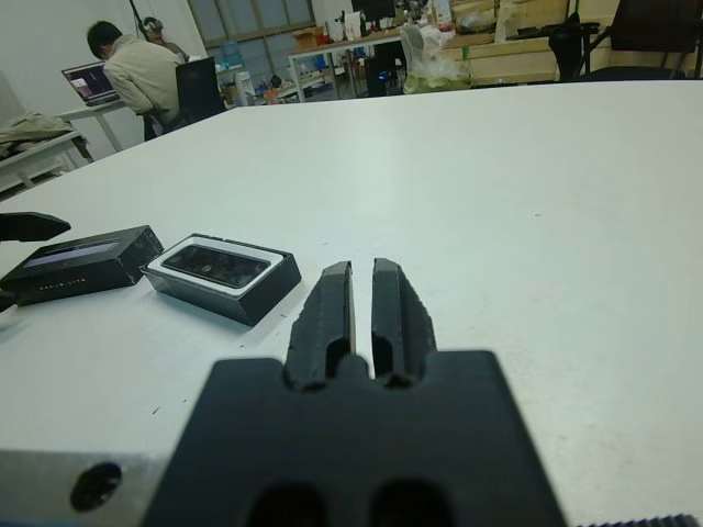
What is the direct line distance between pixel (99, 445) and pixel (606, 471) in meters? 0.207
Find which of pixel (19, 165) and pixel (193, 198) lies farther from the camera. pixel (19, 165)
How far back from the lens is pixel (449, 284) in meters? 0.190
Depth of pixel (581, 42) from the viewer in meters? 1.611
